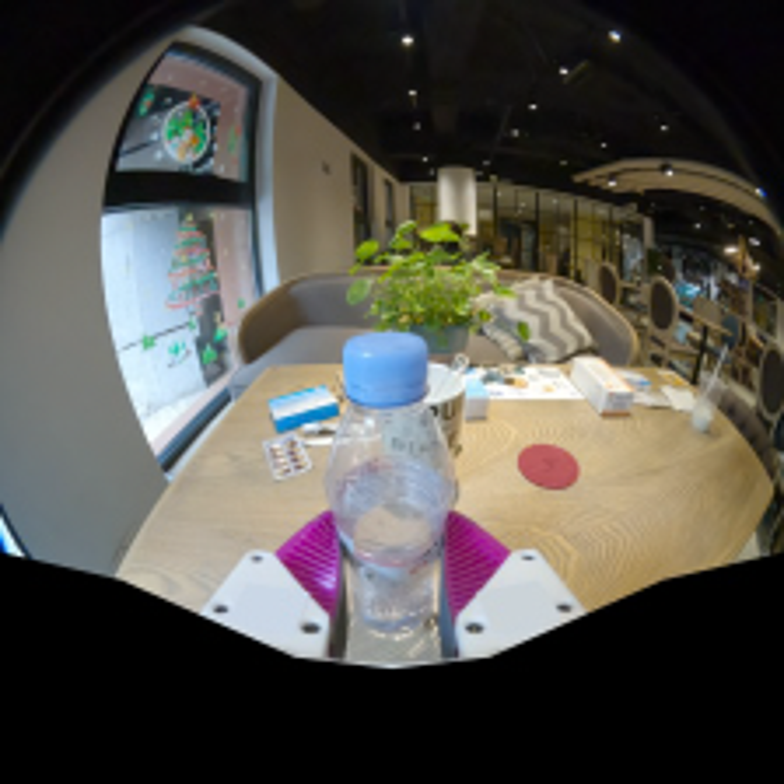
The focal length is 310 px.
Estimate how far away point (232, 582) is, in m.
0.072
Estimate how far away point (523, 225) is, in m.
5.267
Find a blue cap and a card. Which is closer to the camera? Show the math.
Blue cap: pixel (386, 365), depth ≈ 8.9 cm
Card: pixel (285, 456), depth ≈ 39.3 cm
Comparison: 8.9 < 39.3
Closer to the camera: blue cap
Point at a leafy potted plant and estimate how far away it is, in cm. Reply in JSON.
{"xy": [428, 281], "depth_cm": 50.0}
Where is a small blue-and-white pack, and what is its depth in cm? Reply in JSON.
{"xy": [306, 414], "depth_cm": 45.3}
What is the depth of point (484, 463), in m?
0.372
